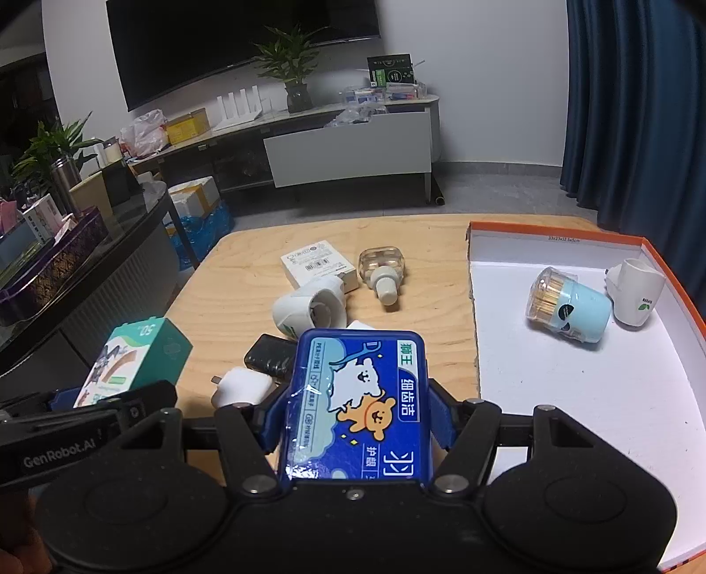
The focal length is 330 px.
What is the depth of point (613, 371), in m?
0.211
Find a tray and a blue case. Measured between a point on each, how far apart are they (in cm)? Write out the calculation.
Tray: pixel (560, 371), depth ≈ 22.4 cm
Blue case: pixel (358, 401), depth ≈ 10.9 cm
Offset across the image ≈ 16.4 cm
Depth offset = 22.4 - 10.9 = 11.5 cm
Straight-line distance = sqrt(offset across the image^2 + depth offset^2) = sqrt(16.4^2 + 11.5^2) = 20.0 cm
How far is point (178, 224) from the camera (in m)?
0.710
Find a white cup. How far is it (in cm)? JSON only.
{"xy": [633, 284], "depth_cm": 21.4}
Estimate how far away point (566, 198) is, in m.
1.277
